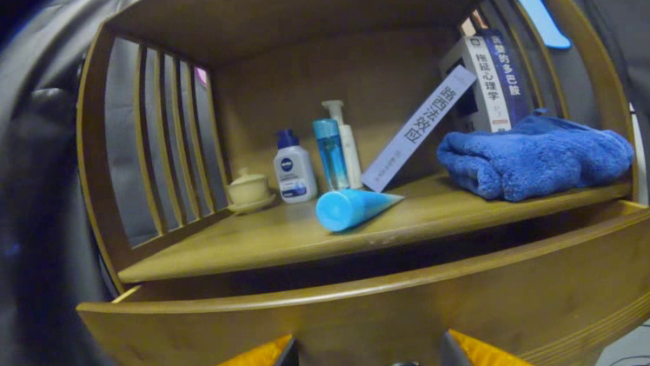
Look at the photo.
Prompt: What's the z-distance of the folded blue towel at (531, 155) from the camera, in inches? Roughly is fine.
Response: About 7 inches.

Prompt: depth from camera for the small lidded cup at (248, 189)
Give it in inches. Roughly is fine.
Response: About 19 inches.

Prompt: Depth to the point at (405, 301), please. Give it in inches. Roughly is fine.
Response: About 5 inches.

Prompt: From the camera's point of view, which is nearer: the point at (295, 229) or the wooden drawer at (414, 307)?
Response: The wooden drawer at (414, 307).

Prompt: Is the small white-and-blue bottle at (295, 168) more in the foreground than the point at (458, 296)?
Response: No.

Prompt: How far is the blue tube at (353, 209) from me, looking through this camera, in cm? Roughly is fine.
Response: About 20 centimetres.

